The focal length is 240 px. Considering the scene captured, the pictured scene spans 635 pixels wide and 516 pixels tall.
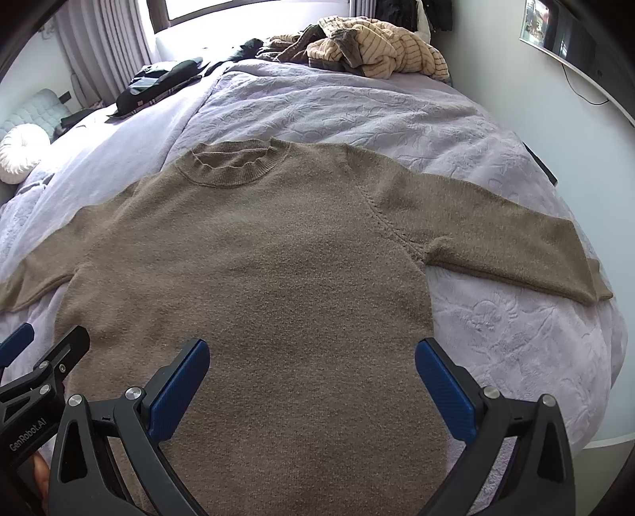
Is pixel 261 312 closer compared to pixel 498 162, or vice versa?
pixel 261 312

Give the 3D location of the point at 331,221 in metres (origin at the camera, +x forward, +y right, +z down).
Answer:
(0.245, 0.021, -0.051)

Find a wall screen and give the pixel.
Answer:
(563, 35)

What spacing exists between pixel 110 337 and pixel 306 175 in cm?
29.4

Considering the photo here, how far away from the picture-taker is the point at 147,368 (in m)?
0.171

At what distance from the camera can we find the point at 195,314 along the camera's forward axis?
7.77 inches

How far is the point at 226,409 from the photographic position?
157 mm

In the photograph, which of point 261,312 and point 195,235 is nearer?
point 261,312

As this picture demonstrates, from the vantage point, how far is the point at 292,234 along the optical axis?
0.778 feet

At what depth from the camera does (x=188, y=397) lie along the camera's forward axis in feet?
0.272

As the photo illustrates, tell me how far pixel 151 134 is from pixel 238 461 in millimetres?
599

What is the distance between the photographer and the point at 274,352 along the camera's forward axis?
0.181 metres

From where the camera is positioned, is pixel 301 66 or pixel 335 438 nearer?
pixel 335 438

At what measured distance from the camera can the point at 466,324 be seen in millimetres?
177

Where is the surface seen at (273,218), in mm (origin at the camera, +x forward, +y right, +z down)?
(254, -40, -57)

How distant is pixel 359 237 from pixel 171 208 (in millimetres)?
235

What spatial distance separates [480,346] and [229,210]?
29.2 cm

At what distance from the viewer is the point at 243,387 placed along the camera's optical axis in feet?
0.545
